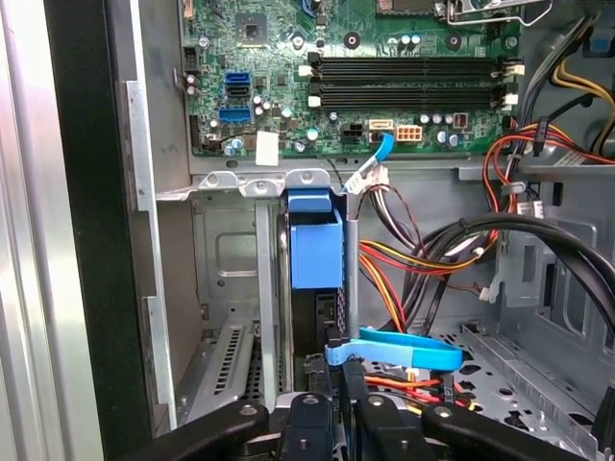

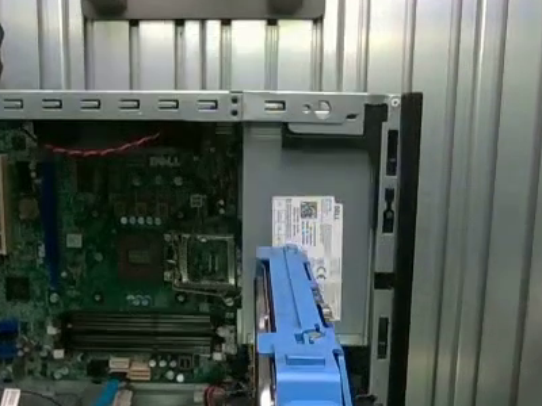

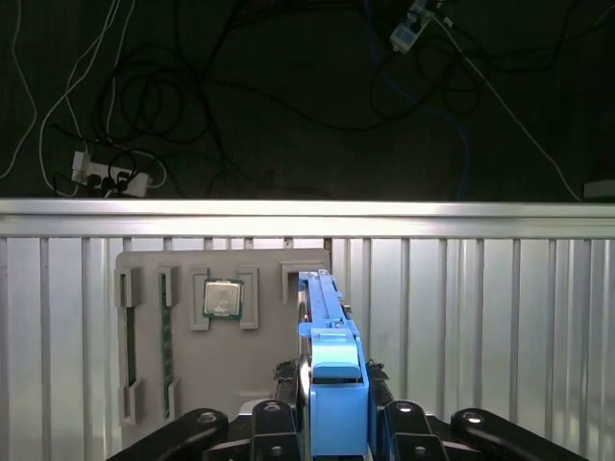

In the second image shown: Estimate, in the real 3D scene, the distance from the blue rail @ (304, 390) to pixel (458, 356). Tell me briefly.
Somewhere around 40.7 cm.
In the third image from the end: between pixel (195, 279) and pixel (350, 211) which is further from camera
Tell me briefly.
Pixel (195, 279), I'd say.
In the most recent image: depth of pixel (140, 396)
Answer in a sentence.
That's 35.6 cm.
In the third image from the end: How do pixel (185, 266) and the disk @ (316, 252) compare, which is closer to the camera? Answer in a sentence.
The disk @ (316, 252) is closer to the camera.
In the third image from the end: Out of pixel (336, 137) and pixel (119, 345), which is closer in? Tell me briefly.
pixel (119, 345)
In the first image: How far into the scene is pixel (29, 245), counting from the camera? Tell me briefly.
Roughly 30.6 cm.
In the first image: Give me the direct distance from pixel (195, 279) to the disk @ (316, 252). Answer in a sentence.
It's about 17.8 cm.
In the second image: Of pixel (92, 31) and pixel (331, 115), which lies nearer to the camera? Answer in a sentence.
It's pixel (331, 115).
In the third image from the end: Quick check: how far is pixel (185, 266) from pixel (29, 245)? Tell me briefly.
Estimated: 14.4 cm.
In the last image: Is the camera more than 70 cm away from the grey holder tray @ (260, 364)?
No
